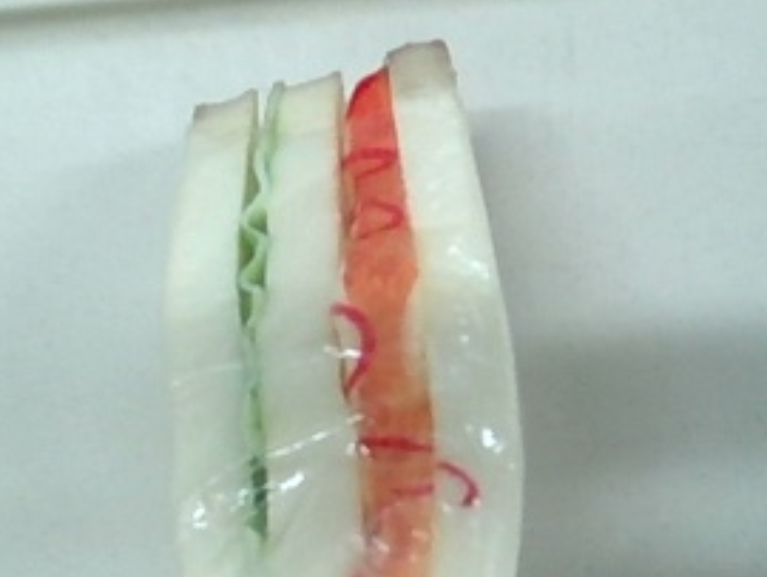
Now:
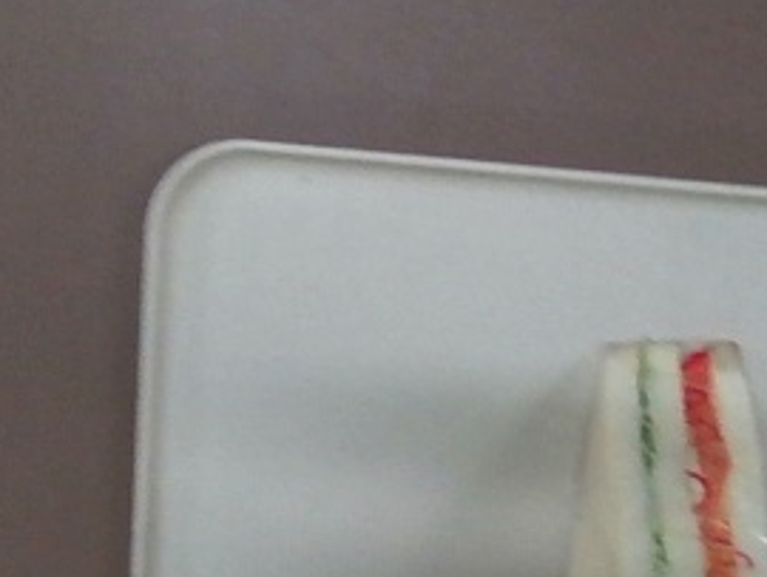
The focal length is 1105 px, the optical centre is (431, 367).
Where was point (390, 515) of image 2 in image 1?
out of view
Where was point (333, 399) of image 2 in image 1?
out of view
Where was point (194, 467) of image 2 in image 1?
out of view
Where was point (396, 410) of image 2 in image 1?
out of view
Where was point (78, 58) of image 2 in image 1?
out of view
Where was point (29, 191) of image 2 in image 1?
out of view
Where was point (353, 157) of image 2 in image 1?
out of view
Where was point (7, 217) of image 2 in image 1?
out of view
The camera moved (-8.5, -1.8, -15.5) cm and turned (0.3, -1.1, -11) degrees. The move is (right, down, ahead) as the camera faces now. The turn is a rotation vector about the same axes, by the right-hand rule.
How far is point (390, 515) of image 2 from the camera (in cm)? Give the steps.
Match in image 1: out of view, so can't triangulate
Depth ≈ 40.8 cm
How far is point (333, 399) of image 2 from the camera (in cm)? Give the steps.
Match in image 1: out of view, so can't triangulate
Depth ≈ 40.1 cm
